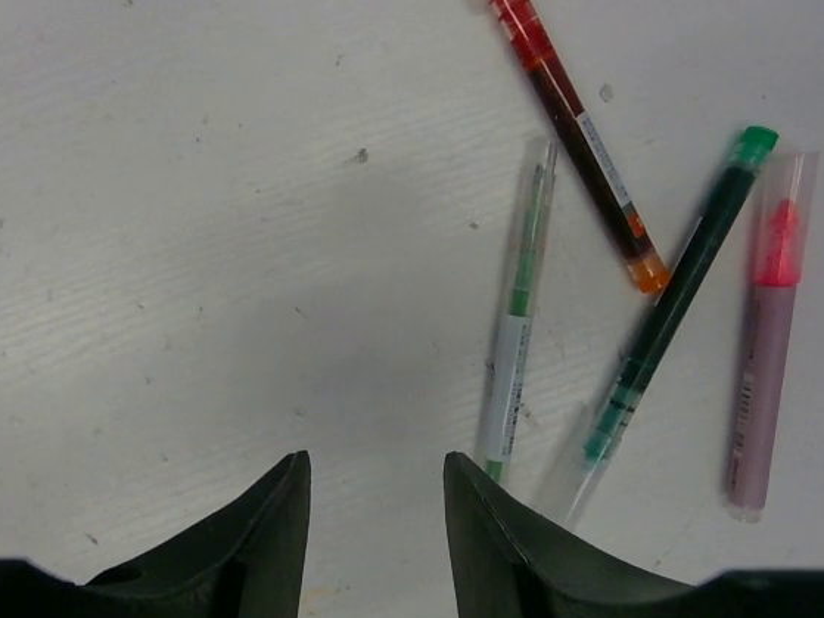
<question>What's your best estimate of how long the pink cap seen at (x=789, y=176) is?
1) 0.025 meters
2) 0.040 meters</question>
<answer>2</answer>
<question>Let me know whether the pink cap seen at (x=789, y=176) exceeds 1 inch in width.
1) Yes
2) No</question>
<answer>2</answer>
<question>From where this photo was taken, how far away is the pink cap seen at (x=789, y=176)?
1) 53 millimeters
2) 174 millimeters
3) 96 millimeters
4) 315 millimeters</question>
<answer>2</answer>
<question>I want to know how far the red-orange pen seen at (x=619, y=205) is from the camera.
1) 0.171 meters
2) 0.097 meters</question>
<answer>1</answer>
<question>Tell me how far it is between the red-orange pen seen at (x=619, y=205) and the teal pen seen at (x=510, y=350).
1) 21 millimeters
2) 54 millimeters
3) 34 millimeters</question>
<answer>2</answer>
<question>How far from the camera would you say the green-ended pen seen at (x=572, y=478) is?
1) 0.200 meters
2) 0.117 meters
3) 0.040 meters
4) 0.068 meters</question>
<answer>1</answer>
